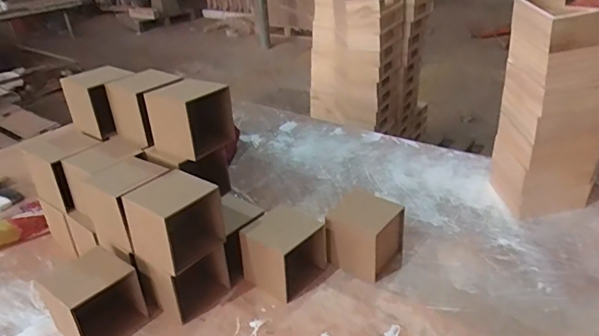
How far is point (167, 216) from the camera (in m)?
0.692
